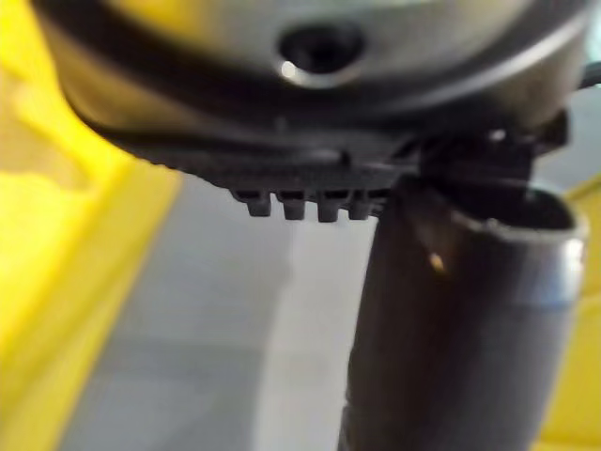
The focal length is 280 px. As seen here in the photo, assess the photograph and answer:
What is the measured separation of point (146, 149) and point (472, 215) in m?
0.06

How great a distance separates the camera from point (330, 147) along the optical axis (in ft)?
0.18

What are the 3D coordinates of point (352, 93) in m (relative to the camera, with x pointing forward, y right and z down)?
(0.045, 0.007, -0.024)

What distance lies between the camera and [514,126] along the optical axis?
0.05 m

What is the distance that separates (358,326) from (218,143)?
0.06 meters

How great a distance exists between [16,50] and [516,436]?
0.27 m

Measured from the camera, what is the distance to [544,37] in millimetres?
42

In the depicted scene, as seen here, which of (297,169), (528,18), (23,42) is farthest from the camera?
(23,42)

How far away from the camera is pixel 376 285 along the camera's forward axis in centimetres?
6.6

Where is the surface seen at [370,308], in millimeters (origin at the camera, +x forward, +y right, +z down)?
(68, 14, 16)

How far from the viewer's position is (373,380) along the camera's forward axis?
0.07 m

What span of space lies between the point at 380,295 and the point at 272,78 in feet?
0.16

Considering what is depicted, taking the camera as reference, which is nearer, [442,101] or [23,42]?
[442,101]

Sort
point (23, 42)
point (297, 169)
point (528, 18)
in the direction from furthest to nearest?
point (23, 42) > point (297, 169) > point (528, 18)

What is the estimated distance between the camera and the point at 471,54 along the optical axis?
0.04 m

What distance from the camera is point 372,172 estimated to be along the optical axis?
6.6cm

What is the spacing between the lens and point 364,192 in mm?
87

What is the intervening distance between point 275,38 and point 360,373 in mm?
74

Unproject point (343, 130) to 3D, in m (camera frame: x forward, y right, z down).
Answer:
(0.049, 0.005, -0.019)

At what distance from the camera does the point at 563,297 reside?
1.82 inches

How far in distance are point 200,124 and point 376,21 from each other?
0.106ft

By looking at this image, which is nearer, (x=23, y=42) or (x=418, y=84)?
(x=418, y=84)
